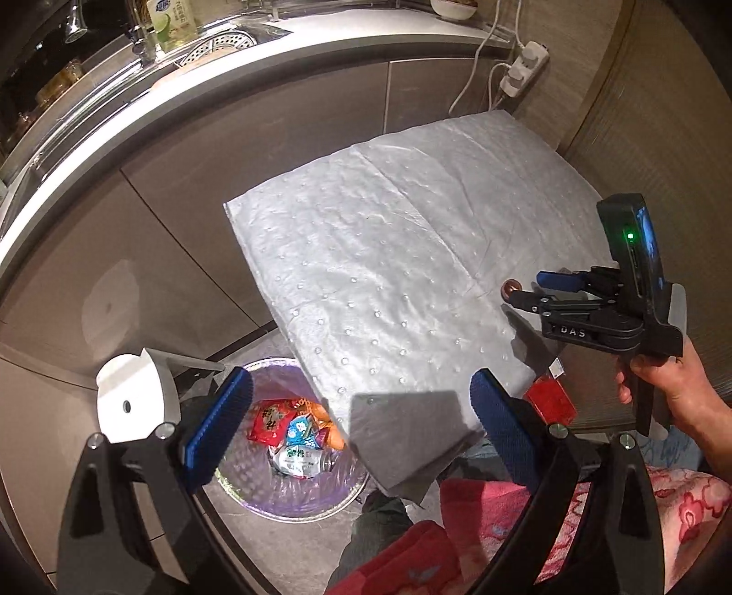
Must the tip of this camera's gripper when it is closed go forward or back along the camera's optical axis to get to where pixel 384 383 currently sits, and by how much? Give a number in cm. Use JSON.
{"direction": "forward", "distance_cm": 12.0}

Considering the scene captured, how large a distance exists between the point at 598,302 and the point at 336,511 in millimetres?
415

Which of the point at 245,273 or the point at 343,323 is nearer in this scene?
the point at 343,323

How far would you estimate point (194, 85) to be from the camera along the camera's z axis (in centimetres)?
23.0

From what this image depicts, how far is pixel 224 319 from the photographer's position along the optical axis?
747 mm

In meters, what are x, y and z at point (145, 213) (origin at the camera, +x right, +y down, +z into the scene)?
(-0.344, -0.135, 0.339)

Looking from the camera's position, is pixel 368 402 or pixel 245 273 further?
pixel 245 273

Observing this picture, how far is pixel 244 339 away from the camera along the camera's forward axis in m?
0.93

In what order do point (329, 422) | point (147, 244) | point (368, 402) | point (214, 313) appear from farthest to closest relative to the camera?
1. point (214, 313)
2. point (329, 422)
3. point (147, 244)
4. point (368, 402)

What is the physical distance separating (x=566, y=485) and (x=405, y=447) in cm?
20.3

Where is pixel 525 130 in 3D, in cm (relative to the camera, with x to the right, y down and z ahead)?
(34.1, -34.6, 43.2)

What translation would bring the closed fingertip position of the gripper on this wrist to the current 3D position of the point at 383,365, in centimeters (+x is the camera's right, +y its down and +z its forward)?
(2.1, 2.8, 12.7)

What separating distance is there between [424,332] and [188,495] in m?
0.25

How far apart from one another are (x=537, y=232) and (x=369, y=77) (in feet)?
1.17

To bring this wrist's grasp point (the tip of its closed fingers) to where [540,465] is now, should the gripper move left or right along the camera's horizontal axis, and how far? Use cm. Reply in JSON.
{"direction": "right", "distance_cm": 5.2}

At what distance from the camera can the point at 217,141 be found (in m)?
0.33

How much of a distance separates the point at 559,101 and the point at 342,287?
622 mm

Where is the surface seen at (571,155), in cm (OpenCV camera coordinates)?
(44.4, -30.1, 41.3)

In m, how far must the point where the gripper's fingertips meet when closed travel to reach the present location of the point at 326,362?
0.14

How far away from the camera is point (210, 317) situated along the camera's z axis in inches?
27.23

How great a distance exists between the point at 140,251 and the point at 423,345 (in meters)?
0.49

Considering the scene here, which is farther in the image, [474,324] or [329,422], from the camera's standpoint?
[329,422]

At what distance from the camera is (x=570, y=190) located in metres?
0.37

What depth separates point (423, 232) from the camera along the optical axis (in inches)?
12.44

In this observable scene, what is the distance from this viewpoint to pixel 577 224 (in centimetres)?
33.5

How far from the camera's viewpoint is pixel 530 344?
0.26 metres

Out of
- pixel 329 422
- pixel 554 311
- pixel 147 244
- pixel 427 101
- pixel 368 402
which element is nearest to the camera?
pixel 554 311
